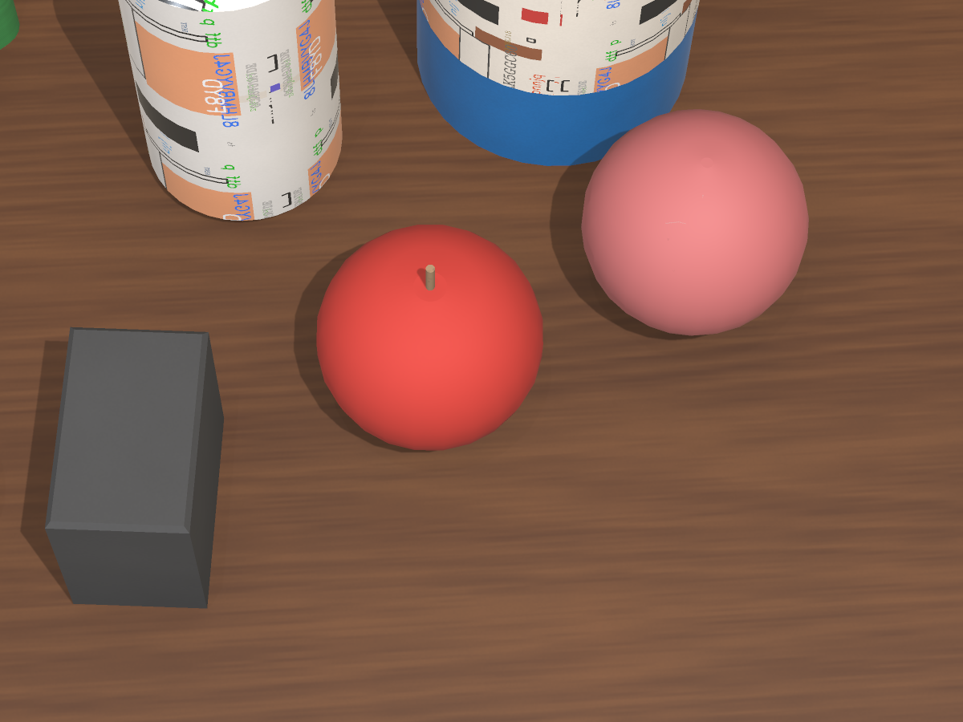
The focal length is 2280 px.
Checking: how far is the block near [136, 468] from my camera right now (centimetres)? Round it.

It's about 61 cm away.

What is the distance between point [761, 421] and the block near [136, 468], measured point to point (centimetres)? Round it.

It comes to 19 cm.

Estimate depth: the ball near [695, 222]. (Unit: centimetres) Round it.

Approximately 64 cm.

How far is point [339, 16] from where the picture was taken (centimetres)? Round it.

75 cm.

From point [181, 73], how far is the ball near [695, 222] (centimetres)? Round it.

Best guess: 15 cm.

